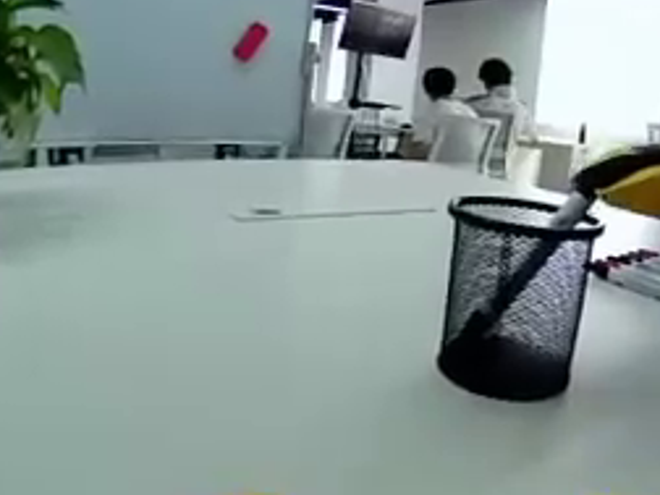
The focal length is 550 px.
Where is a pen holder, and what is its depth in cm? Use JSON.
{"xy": [517, 268], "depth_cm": 28.0}
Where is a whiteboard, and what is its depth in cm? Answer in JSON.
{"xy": [161, 1], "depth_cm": 121.4}
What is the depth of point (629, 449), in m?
0.259
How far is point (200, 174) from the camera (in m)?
0.960
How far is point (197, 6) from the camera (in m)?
1.274
